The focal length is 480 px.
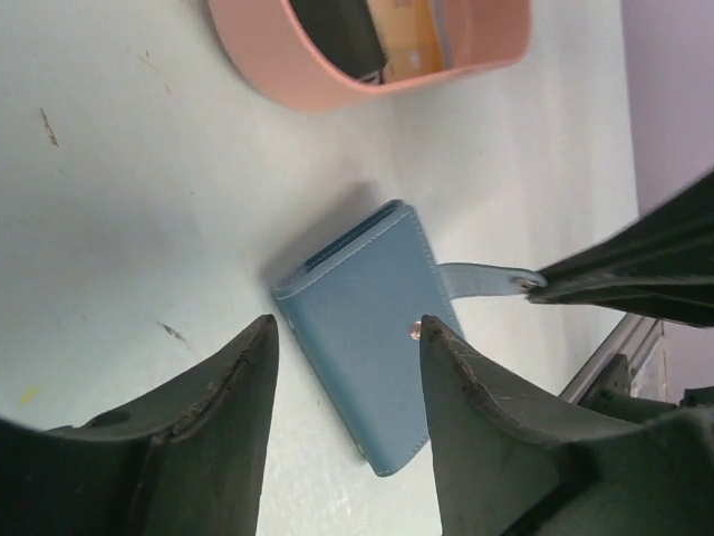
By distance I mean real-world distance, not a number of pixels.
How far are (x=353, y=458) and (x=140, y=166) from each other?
0.155 metres

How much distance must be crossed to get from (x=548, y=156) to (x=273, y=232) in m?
0.288

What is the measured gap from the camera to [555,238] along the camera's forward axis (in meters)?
0.402

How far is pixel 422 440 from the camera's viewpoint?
229 mm

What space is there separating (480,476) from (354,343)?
12.3 cm

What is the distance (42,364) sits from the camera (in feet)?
0.432

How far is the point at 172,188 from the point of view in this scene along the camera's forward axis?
16.0 centimetres

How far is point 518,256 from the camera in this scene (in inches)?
13.78

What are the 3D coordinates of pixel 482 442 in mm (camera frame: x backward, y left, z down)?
(-77, -20, 28)

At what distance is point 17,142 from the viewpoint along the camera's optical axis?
128mm

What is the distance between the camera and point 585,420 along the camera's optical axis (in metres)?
0.070

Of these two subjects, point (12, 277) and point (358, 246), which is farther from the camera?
point (358, 246)

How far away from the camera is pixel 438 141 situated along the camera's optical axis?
0.906 ft

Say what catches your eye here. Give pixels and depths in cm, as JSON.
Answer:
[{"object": "tray", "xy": [325, 84], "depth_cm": 16.1}, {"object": "wallet", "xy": [359, 303], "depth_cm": 20.0}, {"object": "black card", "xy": [347, 34], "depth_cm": 20.3}, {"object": "orange-yellow card", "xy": [408, 27], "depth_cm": 23.8}]

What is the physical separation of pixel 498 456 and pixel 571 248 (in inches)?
15.76

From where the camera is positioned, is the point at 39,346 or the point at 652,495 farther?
the point at 39,346

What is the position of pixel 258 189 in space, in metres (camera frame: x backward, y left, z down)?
(-0.185, 0.038, -0.030)

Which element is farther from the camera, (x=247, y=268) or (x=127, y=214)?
(x=247, y=268)
